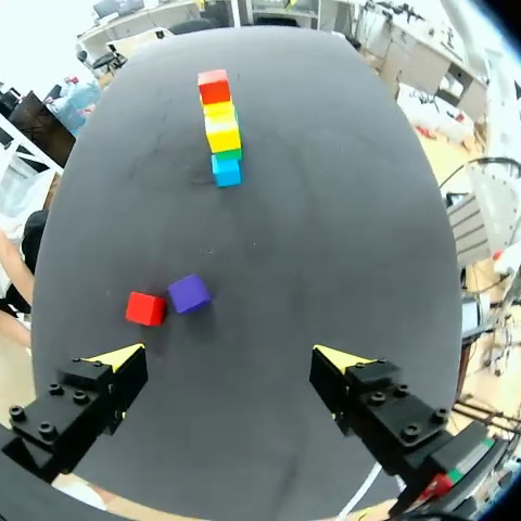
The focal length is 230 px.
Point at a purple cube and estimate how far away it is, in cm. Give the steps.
Location: (189, 293)
Opposite edges: (172, 302), (205, 285)
Size in pixels = √((205 − 172)² + (302 − 285)²) = 37 px
Actual size ≈ 3.7 cm
Distance from the camera = focal length × actual size / size in pixels = 230 × 3.7 / 37 = 23.0 cm
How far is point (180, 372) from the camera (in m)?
0.232
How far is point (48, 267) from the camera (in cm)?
28.8
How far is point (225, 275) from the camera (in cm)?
25.1
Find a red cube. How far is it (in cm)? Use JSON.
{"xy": [145, 308], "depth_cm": 22.6}
